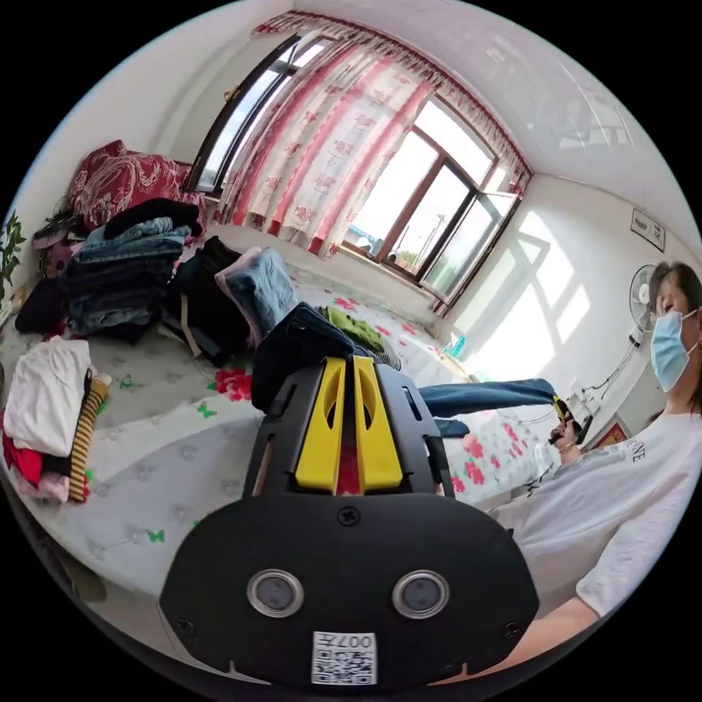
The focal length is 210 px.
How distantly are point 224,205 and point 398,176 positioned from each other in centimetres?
153.0

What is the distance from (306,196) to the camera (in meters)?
1.227

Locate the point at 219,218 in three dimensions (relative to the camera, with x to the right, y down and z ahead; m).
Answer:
(-0.982, -1.021, 1.122)

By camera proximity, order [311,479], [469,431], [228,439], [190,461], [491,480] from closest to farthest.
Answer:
[311,479] → [190,461] → [228,439] → [491,480] → [469,431]

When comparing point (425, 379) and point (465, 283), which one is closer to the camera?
point (425, 379)

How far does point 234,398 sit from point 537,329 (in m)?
2.135

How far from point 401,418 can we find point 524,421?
1.945m

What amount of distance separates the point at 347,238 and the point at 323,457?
2032 mm

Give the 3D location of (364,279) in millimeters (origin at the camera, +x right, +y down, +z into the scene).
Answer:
(107, -717, 1832)

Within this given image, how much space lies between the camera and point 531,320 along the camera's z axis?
1403mm

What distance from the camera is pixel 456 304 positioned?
211.2cm

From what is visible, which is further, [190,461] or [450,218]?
[450,218]

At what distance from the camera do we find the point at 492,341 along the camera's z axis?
1.738m

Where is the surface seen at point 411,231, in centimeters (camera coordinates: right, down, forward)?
(60.6, -130.4, 186.3)

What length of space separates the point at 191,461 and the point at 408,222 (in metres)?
2.334

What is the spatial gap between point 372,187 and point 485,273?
4.494ft

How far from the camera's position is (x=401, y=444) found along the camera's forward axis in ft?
0.235

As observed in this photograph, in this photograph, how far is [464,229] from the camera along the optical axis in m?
1.856

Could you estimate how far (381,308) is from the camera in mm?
2011

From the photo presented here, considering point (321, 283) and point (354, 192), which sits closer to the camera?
point (354, 192)

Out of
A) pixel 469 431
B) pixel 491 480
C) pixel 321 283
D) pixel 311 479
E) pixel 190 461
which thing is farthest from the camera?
pixel 321 283

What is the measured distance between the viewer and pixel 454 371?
1636 millimetres

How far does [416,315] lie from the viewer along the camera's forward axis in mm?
2260
